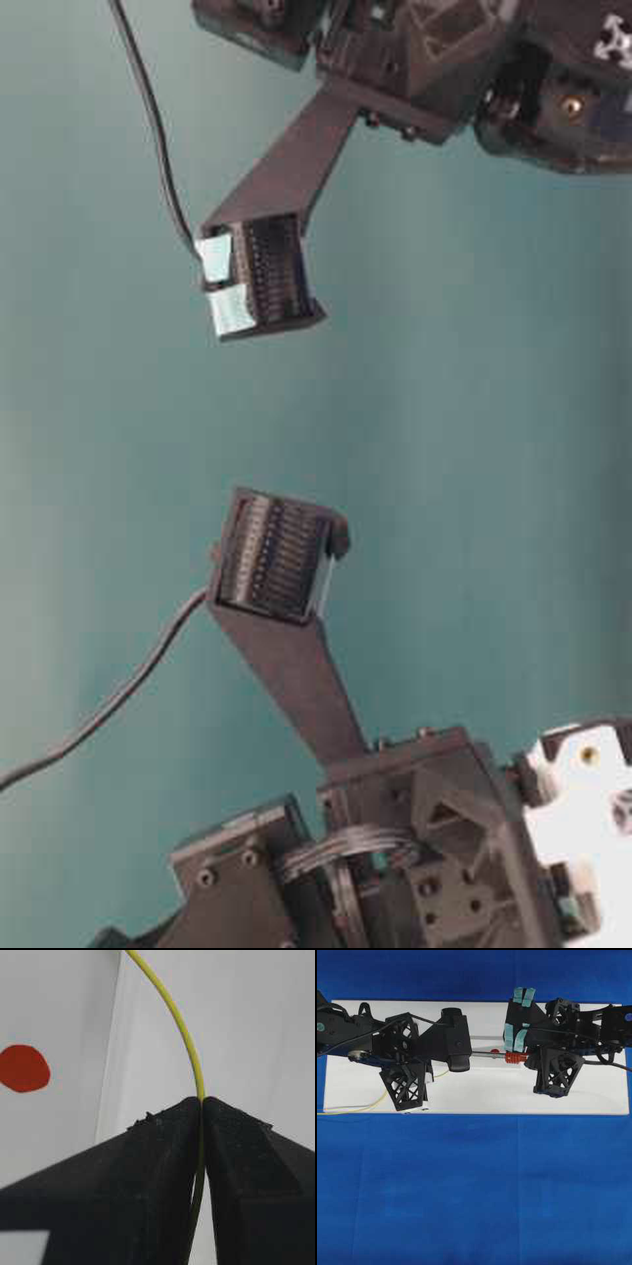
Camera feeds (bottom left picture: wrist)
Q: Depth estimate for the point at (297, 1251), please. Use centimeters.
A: 7 centimeters
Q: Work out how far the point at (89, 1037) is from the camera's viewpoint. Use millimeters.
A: 199 millimeters
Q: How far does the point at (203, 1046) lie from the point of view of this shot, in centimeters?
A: 22 centimeters
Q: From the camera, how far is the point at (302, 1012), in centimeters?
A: 22 centimeters
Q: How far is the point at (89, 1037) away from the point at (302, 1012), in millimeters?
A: 77 millimeters
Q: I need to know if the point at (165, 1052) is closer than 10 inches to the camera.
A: yes
